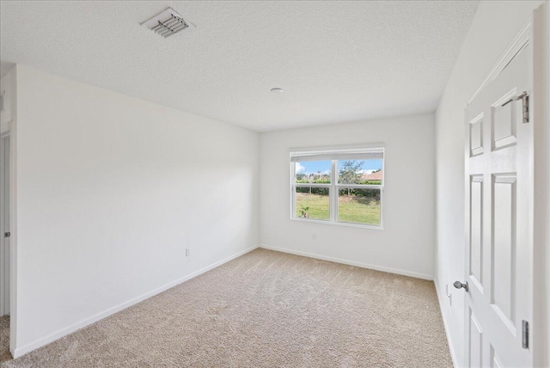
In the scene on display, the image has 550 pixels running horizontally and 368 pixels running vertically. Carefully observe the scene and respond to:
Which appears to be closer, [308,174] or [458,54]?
[458,54]

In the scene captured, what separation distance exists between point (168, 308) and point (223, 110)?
8.55 feet

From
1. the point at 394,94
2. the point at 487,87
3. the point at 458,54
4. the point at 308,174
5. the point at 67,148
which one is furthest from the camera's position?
the point at 308,174

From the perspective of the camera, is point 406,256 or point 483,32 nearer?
point 483,32

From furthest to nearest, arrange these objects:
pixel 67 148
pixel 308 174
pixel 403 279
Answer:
1. pixel 308 174
2. pixel 403 279
3. pixel 67 148

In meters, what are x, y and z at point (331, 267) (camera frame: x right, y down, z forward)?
(0.94, 1.39, 4.01)

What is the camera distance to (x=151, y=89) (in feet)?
8.64

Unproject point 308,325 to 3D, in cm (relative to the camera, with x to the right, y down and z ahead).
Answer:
(35, 144, 246)

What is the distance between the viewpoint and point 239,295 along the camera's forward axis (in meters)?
3.08

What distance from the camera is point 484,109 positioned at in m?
1.13

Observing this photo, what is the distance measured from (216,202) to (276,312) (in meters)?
2.04

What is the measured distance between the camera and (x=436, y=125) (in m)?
3.33

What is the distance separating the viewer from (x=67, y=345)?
2.16 metres

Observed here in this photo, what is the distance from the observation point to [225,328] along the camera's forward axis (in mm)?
2395

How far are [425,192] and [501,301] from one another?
2.96m

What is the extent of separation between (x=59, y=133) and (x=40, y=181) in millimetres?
474

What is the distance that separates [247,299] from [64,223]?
2071 millimetres

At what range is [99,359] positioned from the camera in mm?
1991

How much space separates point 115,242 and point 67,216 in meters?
0.56

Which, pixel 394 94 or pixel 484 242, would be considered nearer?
pixel 484 242

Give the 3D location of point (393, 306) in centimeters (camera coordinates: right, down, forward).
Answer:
(138, 143, 281)

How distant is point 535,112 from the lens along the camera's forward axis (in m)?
0.70

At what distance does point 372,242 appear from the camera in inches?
157
